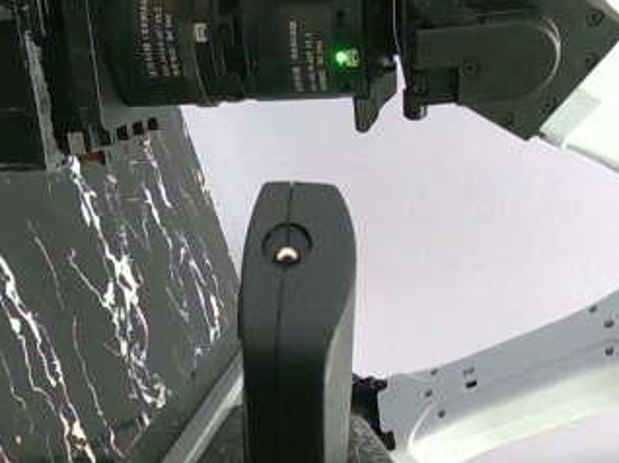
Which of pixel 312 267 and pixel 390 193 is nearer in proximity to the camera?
pixel 312 267

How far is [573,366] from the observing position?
0.45 meters

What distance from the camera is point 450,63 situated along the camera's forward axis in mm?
289

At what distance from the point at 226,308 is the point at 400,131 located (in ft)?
0.83

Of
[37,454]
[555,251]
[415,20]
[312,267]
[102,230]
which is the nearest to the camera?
[312,267]

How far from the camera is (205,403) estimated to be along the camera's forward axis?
1.957 feet

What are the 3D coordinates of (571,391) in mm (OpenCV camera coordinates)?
(159, 97, 450)

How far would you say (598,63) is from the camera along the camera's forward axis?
30.7cm

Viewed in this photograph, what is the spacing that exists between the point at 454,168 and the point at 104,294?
1.389 ft

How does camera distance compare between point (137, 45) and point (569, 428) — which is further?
point (569, 428)

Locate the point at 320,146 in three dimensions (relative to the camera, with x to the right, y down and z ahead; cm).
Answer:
(1.1, -8.5, 80.0)

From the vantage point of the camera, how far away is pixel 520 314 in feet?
2.65

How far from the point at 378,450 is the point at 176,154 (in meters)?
0.60

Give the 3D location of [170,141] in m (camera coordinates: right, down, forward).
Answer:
(-0.124, -0.079, 0.691)

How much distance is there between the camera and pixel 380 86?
0.32 m

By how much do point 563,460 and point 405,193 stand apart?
1.184 feet

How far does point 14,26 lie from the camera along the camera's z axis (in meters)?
0.31

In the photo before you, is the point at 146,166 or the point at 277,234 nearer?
the point at 277,234

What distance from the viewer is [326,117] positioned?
2.604ft

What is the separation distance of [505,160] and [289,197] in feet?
2.33

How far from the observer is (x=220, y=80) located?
0.31 metres

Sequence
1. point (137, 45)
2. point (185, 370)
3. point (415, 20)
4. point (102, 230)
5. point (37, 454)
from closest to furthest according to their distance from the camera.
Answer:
1. point (415, 20)
2. point (137, 45)
3. point (37, 454)
4. point (102, 230)
5. point (185, 370)
